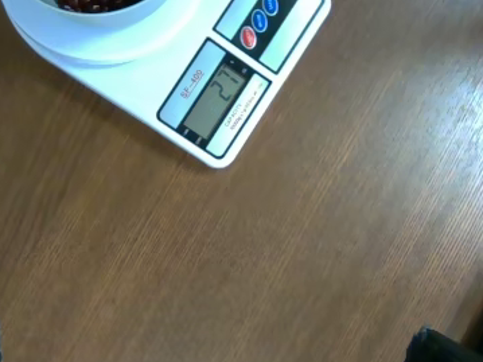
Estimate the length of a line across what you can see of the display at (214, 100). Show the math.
Actual size ≈ 5.1 cm
Endpoints: (194, 131), (234, 72)
Size in the image = sqrt((234 - 194)^2 + (131 - 72)^2) = 71 px
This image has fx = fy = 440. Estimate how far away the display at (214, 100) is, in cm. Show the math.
Depth = focal length * actual size / size in the image = 440 * 5.1 / 71 = 31.6 cm
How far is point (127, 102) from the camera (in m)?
0.301
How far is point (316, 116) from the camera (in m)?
0.327
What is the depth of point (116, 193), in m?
0.321
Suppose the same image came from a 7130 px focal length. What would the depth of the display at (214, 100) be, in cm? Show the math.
Depth = focal length * actual size / size in the image = 7130 * 5.1 / 71 = 512.2 cm
